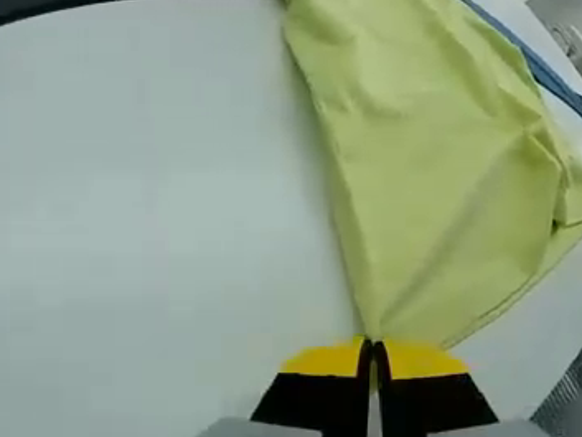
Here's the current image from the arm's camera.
depth reading for the surface at (414, 134) ... 0.179 m.
depth reading for the worktop at (89, 251) ... 0.105 m.
depth reading for the yellow garment at (427, 136) ... 0.184 m.
depth reading for the surface at (559, 266) ... 0.199 m.
depth reading for the surface at (546, 381) ... 0.149 m.
depth reading for the surface at (305, 370) ... 0.094 m.
the surface at (358, 258) depth from viewpoint ... 0.139 m.
